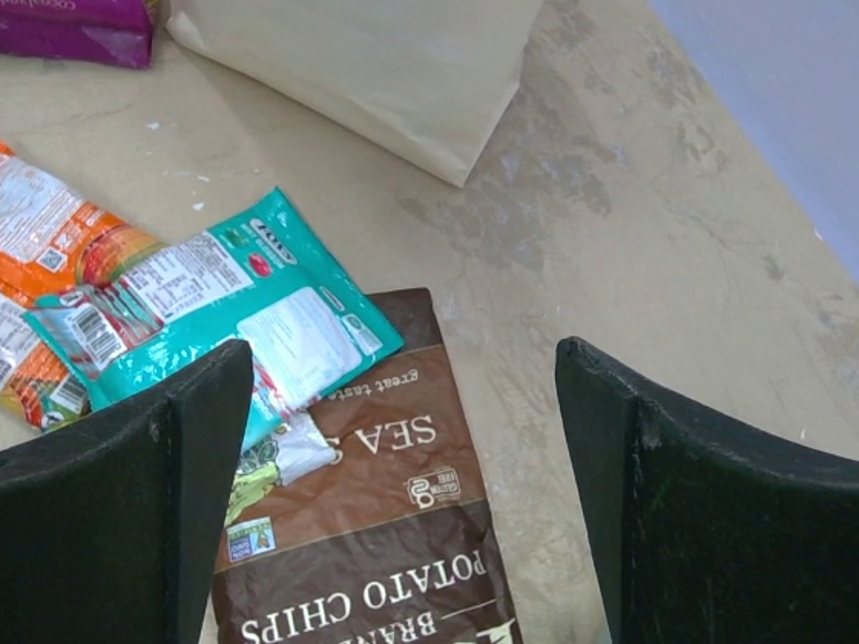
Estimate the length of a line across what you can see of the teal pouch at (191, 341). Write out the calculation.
True size ≈ 16.7 cm
Opposite edges: (93, 408), (328, 251)
Apparent size = √((328 - 93)² + (408 - 251)²) = 283 px
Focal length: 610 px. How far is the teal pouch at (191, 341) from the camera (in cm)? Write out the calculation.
Depth = focal length · true size / apparent size = 610 · 16.7 / 283 = 36.0 cm
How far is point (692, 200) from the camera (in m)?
0.507
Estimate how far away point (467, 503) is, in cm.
35.9
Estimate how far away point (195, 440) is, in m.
0.110
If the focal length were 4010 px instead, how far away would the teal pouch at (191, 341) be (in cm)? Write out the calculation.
Depth = focal length · true size / apparent size = 4010 · 16.7 / 283 = 236.6 cm
